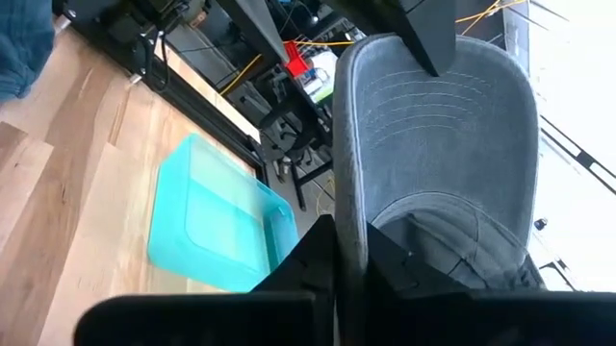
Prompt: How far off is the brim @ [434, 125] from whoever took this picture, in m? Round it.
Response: 0.16 meters.

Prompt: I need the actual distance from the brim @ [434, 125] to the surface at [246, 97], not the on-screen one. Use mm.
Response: Estimated: 3320 millimeters.

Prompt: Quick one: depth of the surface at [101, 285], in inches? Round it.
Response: Approximately 12 inches.

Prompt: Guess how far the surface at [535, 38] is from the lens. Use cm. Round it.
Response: Maybe 375 centimeters.

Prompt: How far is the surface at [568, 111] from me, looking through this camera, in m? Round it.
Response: Estimated at 3.68 meters.

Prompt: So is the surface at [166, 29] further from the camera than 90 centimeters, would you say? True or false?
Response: false

